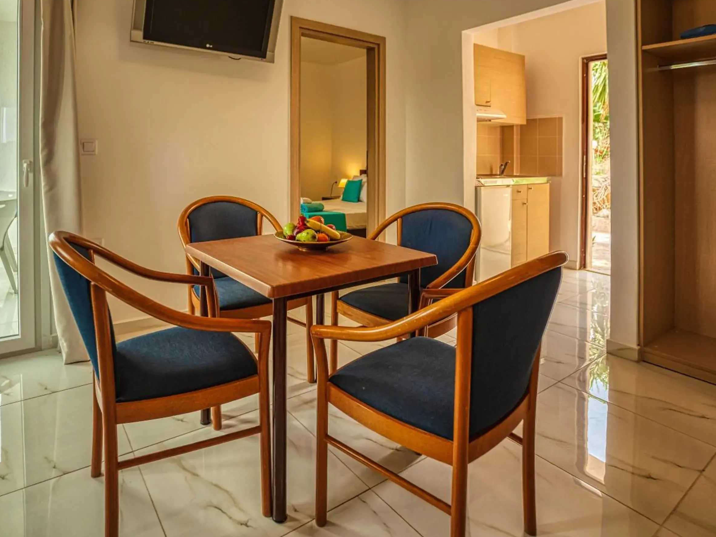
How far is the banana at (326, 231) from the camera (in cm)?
191.9
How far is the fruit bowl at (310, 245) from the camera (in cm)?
183.9
